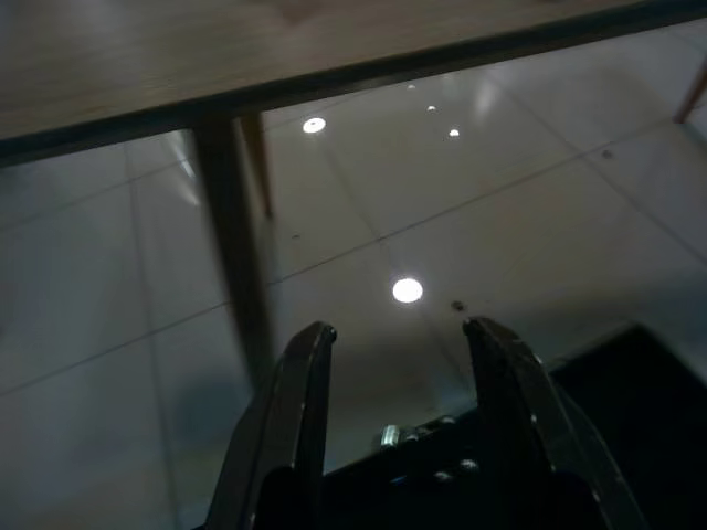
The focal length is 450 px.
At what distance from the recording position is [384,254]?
1.043 m

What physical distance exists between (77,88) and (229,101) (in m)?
0.097

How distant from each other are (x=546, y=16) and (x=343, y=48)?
10.7cm

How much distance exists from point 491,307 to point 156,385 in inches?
28.05

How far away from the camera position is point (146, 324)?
103.1cm

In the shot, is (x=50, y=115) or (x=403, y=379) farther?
(x=403, y=379)

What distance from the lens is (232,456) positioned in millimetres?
72

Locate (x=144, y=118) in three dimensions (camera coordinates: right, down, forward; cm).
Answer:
(-10.8, -7.4, 22.6)

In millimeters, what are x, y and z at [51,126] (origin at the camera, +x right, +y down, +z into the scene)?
(-158, -72, 231)

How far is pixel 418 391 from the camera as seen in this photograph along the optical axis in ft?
2.812

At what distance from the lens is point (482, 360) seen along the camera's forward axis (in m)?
0.098

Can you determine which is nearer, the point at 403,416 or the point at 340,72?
the point at 340,72

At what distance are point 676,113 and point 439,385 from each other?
38.36 inches

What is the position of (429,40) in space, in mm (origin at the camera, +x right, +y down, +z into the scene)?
(36, -118, 236)

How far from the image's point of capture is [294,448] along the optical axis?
0.071 meters

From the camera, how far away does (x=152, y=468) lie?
2.771 ft

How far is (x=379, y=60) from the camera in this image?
23.1 cm

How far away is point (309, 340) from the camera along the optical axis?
0.321 feet

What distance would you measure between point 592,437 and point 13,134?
0.283m

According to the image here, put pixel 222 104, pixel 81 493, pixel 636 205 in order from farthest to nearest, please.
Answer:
pixel 636 205
pixel 81 493
pixel 222 104

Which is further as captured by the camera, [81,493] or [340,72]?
[81,493]

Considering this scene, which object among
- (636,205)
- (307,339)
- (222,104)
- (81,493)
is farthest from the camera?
(636,205)

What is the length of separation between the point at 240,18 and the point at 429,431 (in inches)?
27.87
